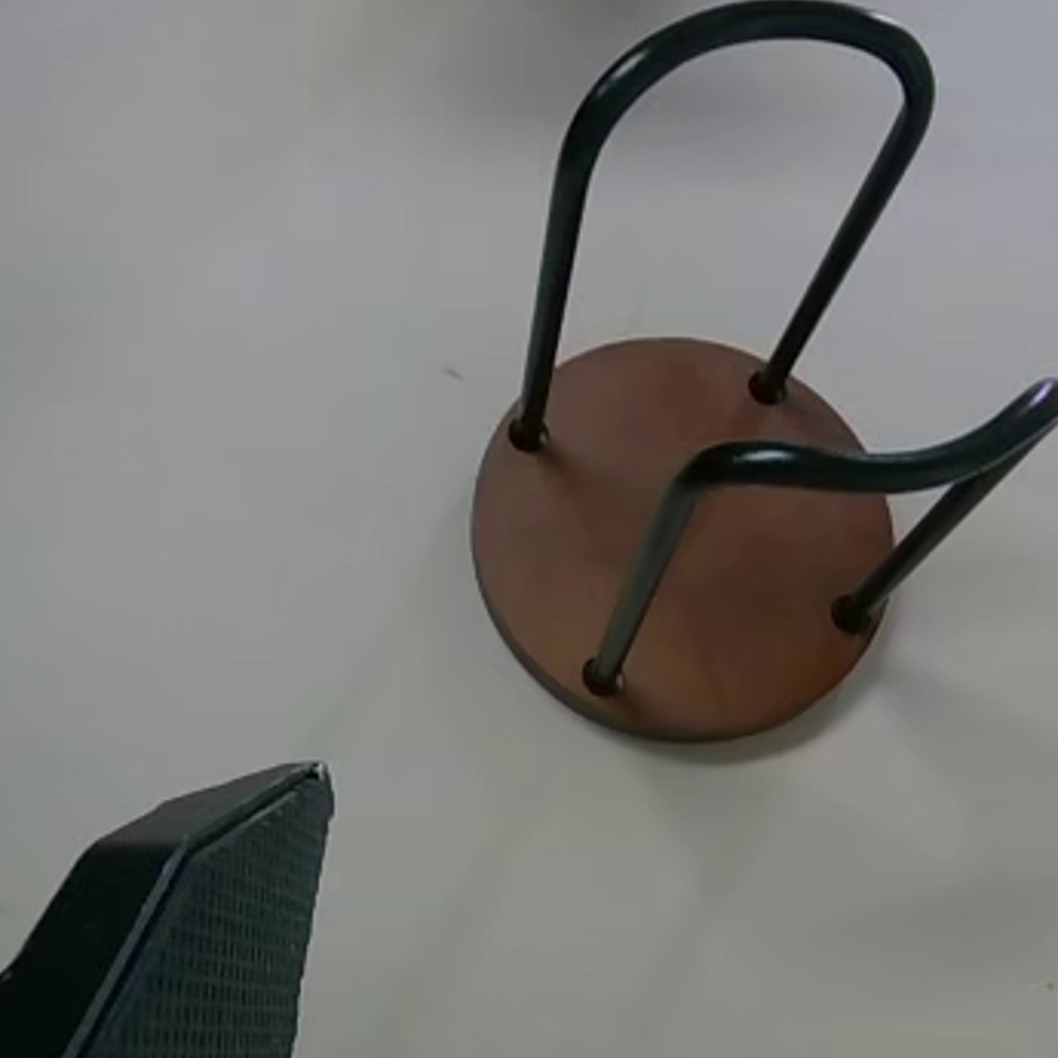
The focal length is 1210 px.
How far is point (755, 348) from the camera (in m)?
0.314
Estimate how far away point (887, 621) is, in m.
0.290
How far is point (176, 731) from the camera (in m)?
0.257
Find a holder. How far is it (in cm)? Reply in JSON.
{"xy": [740, 602], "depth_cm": 28.3}
